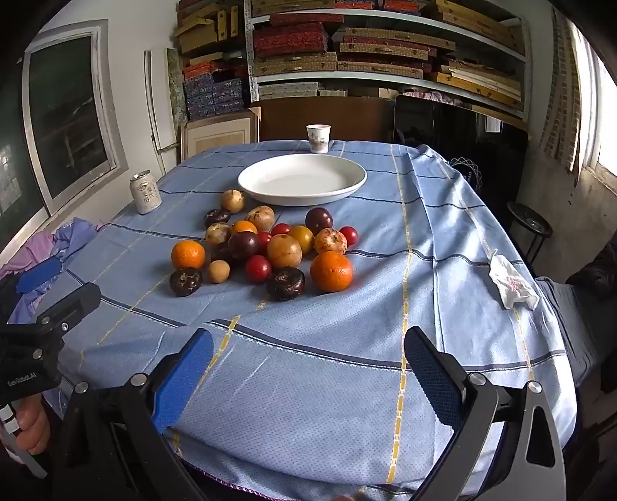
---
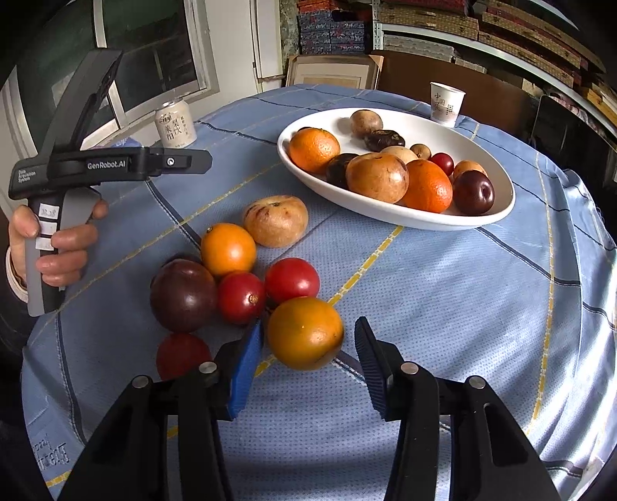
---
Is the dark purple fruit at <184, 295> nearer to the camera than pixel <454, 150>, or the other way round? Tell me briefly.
It's the dark purple fruit at <184, 295>.
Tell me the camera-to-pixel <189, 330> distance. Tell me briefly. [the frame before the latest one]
It's 19.1 cm away.
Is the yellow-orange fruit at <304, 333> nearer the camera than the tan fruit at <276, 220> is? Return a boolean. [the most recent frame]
True
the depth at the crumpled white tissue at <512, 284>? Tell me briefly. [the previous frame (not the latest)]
Depth: 23.1 cm.
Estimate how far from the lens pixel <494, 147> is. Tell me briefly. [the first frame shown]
103.0 cm or so.
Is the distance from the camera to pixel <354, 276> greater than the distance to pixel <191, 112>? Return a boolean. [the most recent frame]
False
